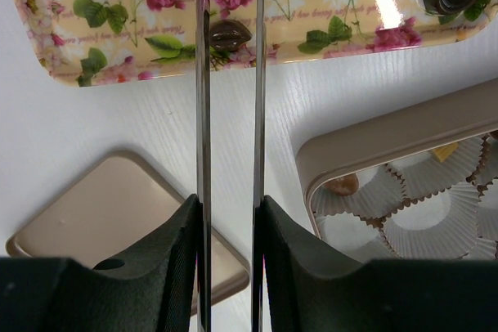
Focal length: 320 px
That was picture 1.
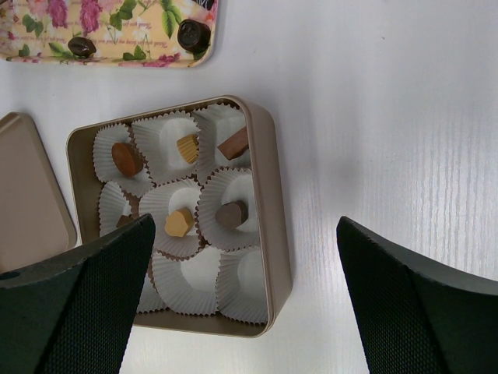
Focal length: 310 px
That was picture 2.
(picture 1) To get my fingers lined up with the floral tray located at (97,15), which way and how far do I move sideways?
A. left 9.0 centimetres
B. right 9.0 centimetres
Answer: A. left 9.0 centimetres
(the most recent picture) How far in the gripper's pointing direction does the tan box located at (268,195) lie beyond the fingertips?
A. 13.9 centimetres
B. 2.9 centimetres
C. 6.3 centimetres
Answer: C. 6.3 centimetres
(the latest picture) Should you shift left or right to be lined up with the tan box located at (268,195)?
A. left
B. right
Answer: B. right
